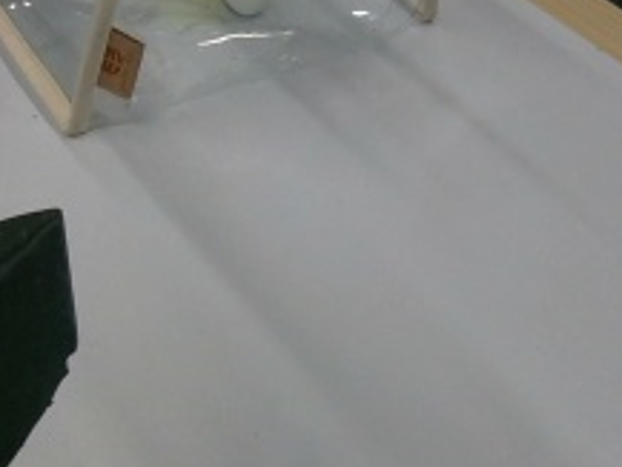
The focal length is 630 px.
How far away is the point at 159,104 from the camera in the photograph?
0.330 metres

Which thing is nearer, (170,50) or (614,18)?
(170,50)

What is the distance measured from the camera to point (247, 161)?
0.315 metres

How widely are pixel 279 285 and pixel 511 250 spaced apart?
0.115 metres

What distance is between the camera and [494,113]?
1.181ft

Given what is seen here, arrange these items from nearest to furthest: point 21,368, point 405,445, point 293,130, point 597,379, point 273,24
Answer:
1. point 21,368
2. point 405,445
3. point 597,379
4. point 293,130
5. point 273,24

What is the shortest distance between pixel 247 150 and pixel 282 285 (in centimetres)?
8.1

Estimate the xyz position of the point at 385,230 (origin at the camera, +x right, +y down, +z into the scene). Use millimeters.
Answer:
(36, -2, 301)

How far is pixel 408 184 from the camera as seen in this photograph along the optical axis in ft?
1.048

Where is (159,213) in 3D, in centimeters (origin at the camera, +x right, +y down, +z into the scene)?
(-7.0, -1.0, 29.1)

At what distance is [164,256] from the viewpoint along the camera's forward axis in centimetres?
27.8

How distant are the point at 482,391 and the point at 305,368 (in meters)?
0.074

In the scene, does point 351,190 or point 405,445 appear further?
point 351,190

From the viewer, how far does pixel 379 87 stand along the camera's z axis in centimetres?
36.0

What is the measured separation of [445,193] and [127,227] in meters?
0.157

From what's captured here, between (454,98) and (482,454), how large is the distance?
203 millimetres

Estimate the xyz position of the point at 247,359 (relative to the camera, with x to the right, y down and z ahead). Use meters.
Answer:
(-0.025, 0.050, 0.254)

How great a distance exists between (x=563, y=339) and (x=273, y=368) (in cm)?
12.9

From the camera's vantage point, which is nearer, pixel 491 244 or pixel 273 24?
pixel 491 244

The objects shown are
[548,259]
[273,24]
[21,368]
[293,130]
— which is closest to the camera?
[21,368]

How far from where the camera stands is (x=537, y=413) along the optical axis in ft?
0.839

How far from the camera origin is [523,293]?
0.289m

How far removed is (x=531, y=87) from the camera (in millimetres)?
377
